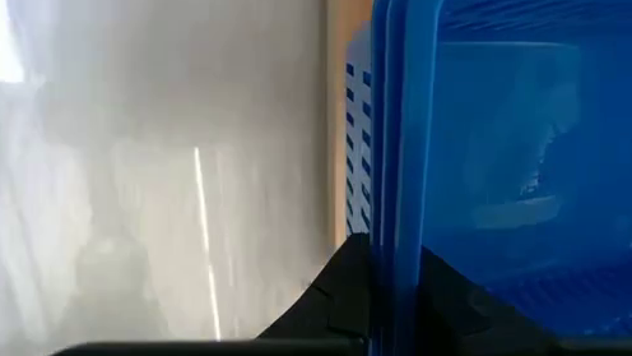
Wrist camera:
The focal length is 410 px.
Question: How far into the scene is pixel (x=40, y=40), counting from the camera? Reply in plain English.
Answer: Pixel (x=40, y=40) lies at roughly 23.7 cm from the camera.

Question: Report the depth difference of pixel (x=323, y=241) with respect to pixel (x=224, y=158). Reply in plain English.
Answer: Seen from the camera, pixel (x=323, y=241) lies further off than pixel (x=224, y=158) by about 4.7 cm.

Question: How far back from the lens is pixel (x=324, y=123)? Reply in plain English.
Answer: Measured from the camera, pixel (x=324, y=123) is 31.7 cm away.

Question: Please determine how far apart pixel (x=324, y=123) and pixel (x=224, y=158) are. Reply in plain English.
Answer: The distance separating pixel (x=324, y=123) and pixel (x=224, y=158) is roughly 7.9 cm.

